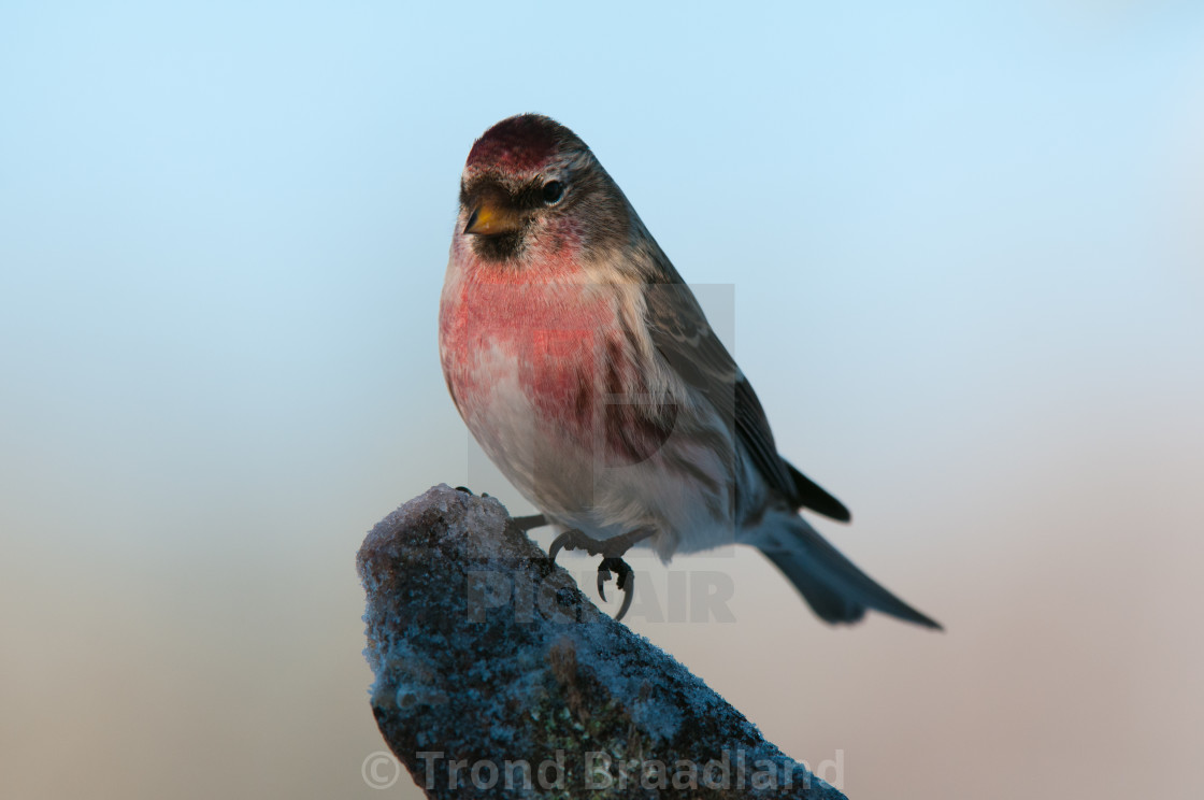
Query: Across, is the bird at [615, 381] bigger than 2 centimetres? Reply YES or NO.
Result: YES
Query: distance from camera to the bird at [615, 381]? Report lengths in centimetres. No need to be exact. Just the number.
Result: 24
